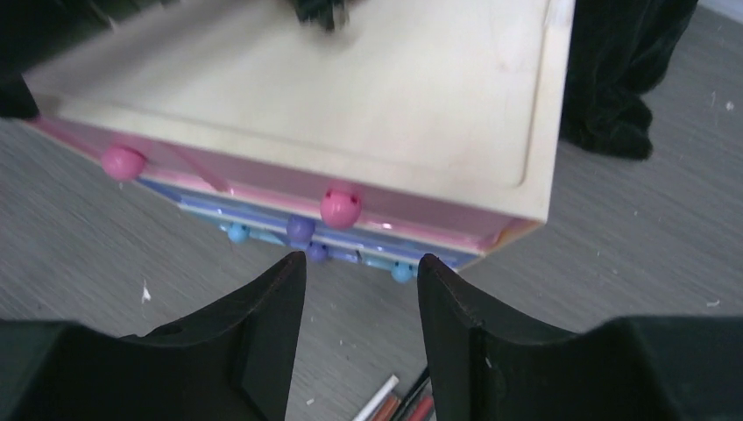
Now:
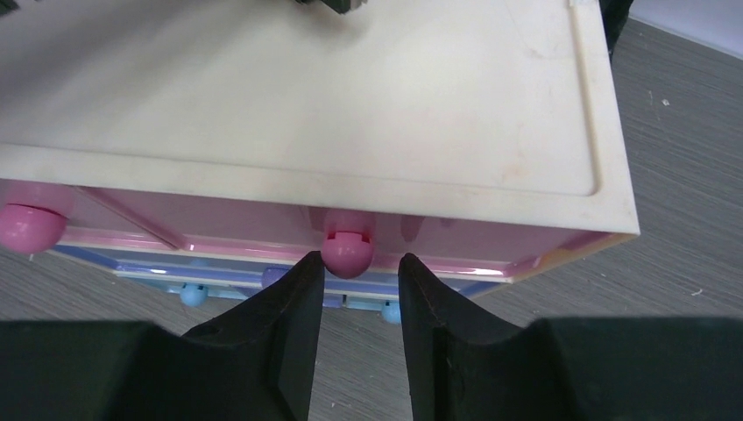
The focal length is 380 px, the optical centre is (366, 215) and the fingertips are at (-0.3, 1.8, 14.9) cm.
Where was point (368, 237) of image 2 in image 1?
[356, 199]
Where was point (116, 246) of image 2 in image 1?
[179, 184]
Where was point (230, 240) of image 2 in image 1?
[257, 190]
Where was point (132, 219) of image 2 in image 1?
[190, 165]
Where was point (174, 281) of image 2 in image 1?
[224, 220]
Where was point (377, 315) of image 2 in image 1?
[388, 274]
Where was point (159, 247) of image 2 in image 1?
[210, 189]
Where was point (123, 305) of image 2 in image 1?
[185, 235]
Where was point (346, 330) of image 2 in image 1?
[361, 282]
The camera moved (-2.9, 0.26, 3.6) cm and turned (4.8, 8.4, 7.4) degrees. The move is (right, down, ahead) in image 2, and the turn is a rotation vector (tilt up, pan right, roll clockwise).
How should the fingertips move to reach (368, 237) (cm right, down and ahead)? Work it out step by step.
Match in image 1: (356, 199)
Lens distortion: small
Without the rotation = (356, 199) rotated by (-4.8, -8.4, -7.4) degrees = (300, 236)
Parallax in x = 300 - 368 = -68 px
Pixels from centre = 300 - 366 = -66 px
Depth = (focal length * move right - pixels from centre * move ahead) / parallax = (380 * (-2.9) - (-66) * 3.6) / (-68) = (-1102 - (-237.6)) / (-68) = -864.4 / (-68) = 12.7 cm
Right of the camera = (x - centre x) * depth / focal length = (368 - 366) * 12.7 / 380 = 0.1 cm
Down from the camera = (y - centre y) * depth / focal length = (237 - 215) * 12.7 / 380 = 0.7 cm
From the fingertips = (right, down, depth) - fingertips = (0.1, 0.7, 12.7) - (-0.3, 1.8, 14.9) = (0.4, -1.1, -2.2) cm
Between the fingers? no
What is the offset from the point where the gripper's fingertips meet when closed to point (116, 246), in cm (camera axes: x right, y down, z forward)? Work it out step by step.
Match in image 1: (179, 184)
Lens distortion: small, but the point shifts too little to triangulate reliably
Depth ≈ 16.6 cm
Right of the camera ≈ -11.1 cm
Down from the camera ≈ 1.4 cm
From the fingertips = (right, down, depth) - fingertips = (-11.1, 1.4, 16.6) - (-0.3, 1.8, 14.9) = (-10.8, -0.4, 1.7) cm
Between the fingers? no
